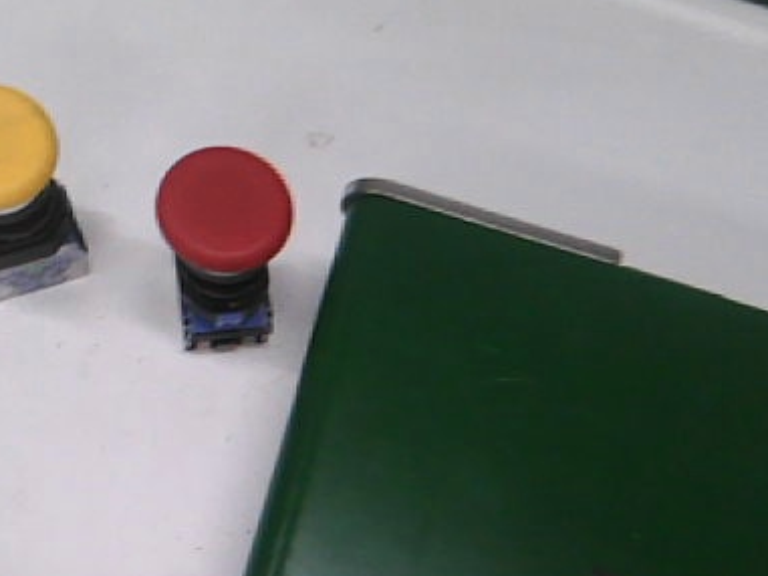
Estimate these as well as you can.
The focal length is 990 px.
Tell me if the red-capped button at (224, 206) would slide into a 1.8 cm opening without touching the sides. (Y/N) N
